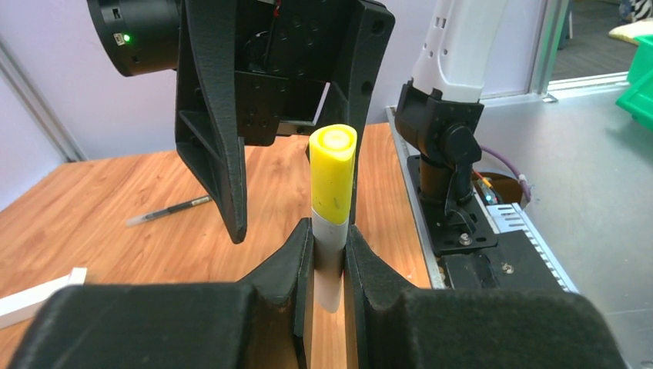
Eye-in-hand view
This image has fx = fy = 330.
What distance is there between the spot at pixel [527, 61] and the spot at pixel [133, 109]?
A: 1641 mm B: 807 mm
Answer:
B: 807 mm
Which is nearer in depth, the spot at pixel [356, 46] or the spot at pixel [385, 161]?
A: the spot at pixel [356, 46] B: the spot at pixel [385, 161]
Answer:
A: the spot at pixel [356, 46]
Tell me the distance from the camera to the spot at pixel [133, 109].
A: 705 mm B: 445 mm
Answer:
A: 705 mm
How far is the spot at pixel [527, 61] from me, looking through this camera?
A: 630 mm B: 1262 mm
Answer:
A: 630 mm
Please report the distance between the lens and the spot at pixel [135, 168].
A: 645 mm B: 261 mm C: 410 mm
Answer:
A: 645 mm
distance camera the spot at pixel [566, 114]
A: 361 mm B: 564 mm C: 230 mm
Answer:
B: 564 mm
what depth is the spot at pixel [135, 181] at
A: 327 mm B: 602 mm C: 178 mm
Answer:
B: 602 mm
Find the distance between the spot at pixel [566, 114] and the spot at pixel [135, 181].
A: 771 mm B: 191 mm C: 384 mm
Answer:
A: 771 mm
